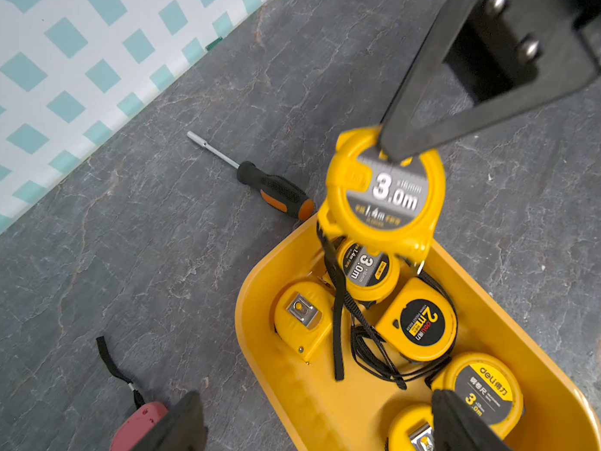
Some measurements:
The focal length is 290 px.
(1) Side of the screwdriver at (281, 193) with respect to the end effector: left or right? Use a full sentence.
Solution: To bring the tool in line with the screwdriver at (281, 193), nudge it left.
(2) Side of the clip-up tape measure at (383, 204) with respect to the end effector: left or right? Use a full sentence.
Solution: To bring the tool in line with the clip-up tape measure at (383, 204), nudge it right.
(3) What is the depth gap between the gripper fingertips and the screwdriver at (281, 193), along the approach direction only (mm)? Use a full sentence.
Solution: Along the tool axis, the screwdriver at (281, 193) sits beyond the tool tip by 223 millimeters.
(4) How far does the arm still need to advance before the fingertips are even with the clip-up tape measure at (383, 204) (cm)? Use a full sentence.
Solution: Projected onto the approach axis, the distance from the fingertips to the clip-up tape measure at (383, 204) comes to 5.4 centimeters.
